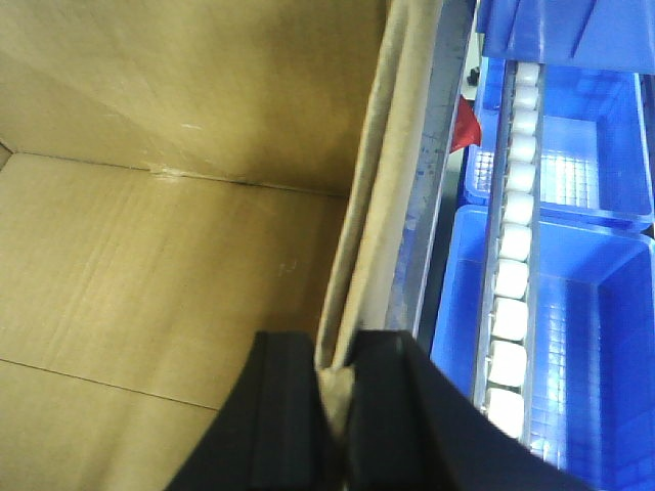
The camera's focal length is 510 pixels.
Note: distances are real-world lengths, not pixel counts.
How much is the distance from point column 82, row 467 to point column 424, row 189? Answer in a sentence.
I'd say 27.3 cm.
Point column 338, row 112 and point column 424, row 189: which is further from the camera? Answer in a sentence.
Point column 424, row 189 is further away.
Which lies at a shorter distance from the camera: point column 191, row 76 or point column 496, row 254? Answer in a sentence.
Point column 191, row 76 is closer to the camera.
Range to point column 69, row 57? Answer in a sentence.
Its depth is about 28.1 cm.
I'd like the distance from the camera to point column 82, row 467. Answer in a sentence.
Point column 82, row 467 sits about 28.6 cm away.
